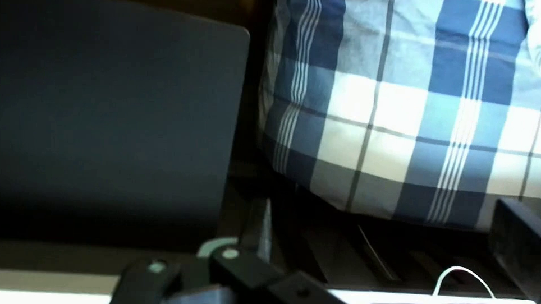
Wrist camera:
The spot at pixel (82, 7) or the spot at pixel (423, 141): which one is nearer the camera?
a) the spot at pixel (82, 7) b) the spot at pixel (423, 141)
-> a) the spot at pixel (82, 7)
What's the camera's distance to the spot at pixel (202, 297)?
a) 17.8 centimetres b) 11.1 centimetres c) 6.9 centimetres
-> b) 11.1 centimetres
what is distance of the spot at pixel (110, 189) to the camera
a) 136.5 centimetres b) 63.8 centimetres c) 29.8 centimetres
-> b) 63.8 centimetres
So which is further, the spot at pixel (172, 72) or the spot at pixel (284, 83)?
a) the spot at pixel (284, 83) b) the spot at pixel (172, 72)
-> a) the spot at pixel (284, 83)
From the camera, how far is the spot at pixel (146, 205)?
a) 117.9 centimetres b) 65.2 centimetres c) 213.2 centimetres
-> b) 65.2 centimetres
Q: distance between the spot at pixel (423, 141) and the spot at pixel (284, 83)?
a) 27.7 centimetres b) 50.8 centimetres
-> a) 27.7 centimetres
